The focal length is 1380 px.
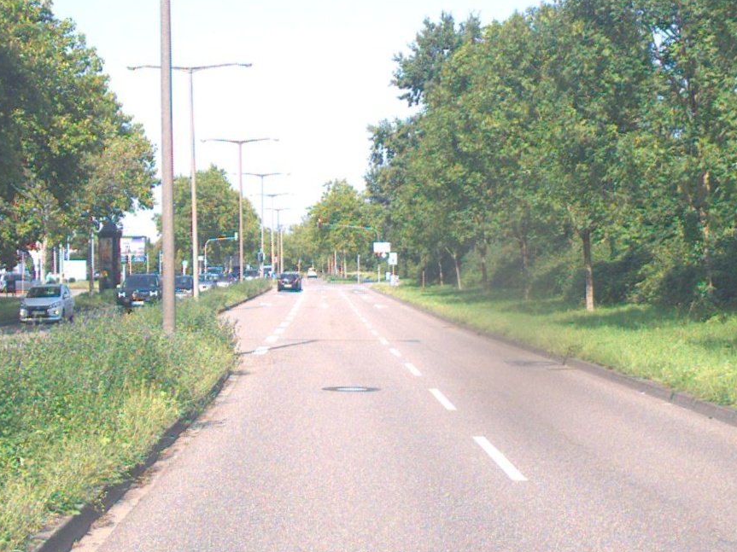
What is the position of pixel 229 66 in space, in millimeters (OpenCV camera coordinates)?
(-5891, -8442, 58361)

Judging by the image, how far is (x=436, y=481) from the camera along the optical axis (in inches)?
416

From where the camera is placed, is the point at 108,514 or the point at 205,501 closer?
the point at 108,514

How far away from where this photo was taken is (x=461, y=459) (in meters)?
12.0

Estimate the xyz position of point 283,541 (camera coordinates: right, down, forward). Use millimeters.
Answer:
(-499, 1477, 8038)

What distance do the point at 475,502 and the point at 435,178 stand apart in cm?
5216

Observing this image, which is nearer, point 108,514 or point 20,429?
point 108,514

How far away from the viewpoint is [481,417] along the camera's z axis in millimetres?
15755

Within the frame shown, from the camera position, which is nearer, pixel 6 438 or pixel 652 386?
pixel 6 438

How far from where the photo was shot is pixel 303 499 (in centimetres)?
974

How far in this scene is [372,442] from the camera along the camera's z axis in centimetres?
1317

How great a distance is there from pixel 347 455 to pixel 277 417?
330cm

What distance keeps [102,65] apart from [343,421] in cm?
4337

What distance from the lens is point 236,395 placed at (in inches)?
721

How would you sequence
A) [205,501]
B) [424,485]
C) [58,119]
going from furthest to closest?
[58,119] > [424,485] > [205,501]

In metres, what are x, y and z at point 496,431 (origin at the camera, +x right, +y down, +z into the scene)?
(1.33, 1.54, 14.32)

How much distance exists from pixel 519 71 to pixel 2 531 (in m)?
41.0

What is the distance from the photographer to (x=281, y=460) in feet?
38.8

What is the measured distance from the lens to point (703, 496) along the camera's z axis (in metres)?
10.0

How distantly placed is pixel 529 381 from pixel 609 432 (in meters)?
6.91

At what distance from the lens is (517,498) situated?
9.91 m

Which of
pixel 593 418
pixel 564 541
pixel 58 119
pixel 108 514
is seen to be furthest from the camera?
pixel 58 119

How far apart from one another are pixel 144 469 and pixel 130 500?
4.01 feet
